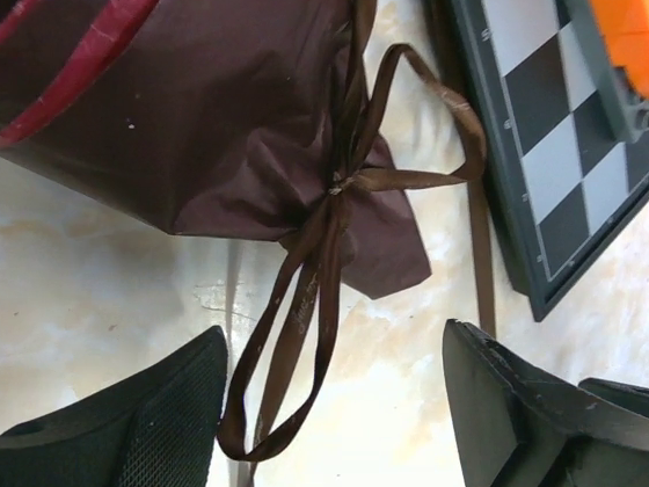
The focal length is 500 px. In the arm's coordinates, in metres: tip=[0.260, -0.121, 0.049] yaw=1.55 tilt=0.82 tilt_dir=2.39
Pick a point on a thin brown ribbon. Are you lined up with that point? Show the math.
Thin brown ribbon: at (313, 246)
Spot straight below the gripper: (277, 297)
Offset right in the picture ≈ -0.006 m (measured in the arm's xy plane; from this camera angle, the point appears right of the landing spot)
Offset up in the picture ≈ 0.027 m
Picture right, in the arm's axes = (cos(yaw), sin(yaw)) = (cos(1.55), sin(1.55)) = (0.021, 1.000)
Picture up, in the arm's axes = (-sin(yaw), cos(yaw)) = (-1.000, 0.021)
Move = offset right × picture right + offset up × picture up = -0.006 × (0.021, 1.000) + 0.027 × (-1.000, 0.021) = (-0.027, -0.005) m
Target = tip + move = (0.260, -0.121) + (-0.027, -0.005) = (0.233, -0.126) m
Length of the move = √((-0.027)² + (-0.005)²) = 0.027 m
Lined up (within 0.02 m)? 0.027 ≥ 0.02, so no
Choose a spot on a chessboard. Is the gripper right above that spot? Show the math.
Chessboard: at (573, 180)
Spot straight below the gripper: (277, 297)
Offset right in the picture ≈ 0.142 m
Offset up in the picture ≈ 0.035 m
Picture right, in the arm's axes = (cos(yaw), sin(yaw)) = (cos(1.55), sin(1.55)) = (0.021, 1.000)
Picture up, in the arm's axes = (-sin(yaw), cos(yaw)) = (-1.000, 0.021)
Move = offset right × picture right + offset up × picture up = 0.142 × (0.021, 1.000) + 0.035 × (-1.000, 0.021) = (-0.032, 0.143) m
Target = tip + move = (0.260, -0.121) + (-0.032, 0.143) = (0.228, 0.022) m
Length of the move = √((-0.032)² + 0.143²) = 0.147 m
Lined up (within 0.02 m)? 0.147 ≥ 0.02, so no
